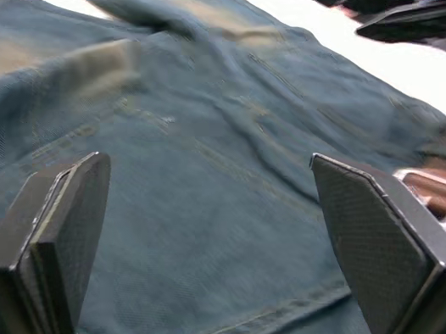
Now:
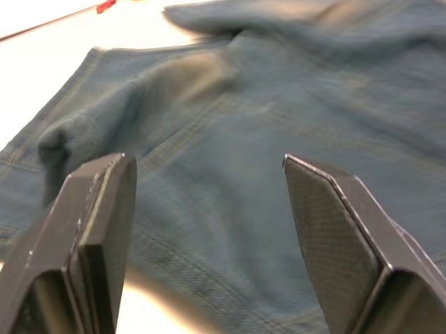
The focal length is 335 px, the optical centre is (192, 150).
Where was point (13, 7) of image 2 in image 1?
out of view
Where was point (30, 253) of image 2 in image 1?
on the gripper
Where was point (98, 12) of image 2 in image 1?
out of view
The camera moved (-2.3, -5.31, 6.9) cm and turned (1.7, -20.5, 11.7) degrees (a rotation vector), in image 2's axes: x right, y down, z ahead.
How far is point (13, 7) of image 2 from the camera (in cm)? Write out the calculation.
Same point in image 1: out of view, so can't triangulate
Depth by eye ≈ 48.1 cm
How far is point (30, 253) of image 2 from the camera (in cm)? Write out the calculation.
Same point in image 1: it moves with the camera, so can't triangulate
Depth by eye ≈ 5.6 cm
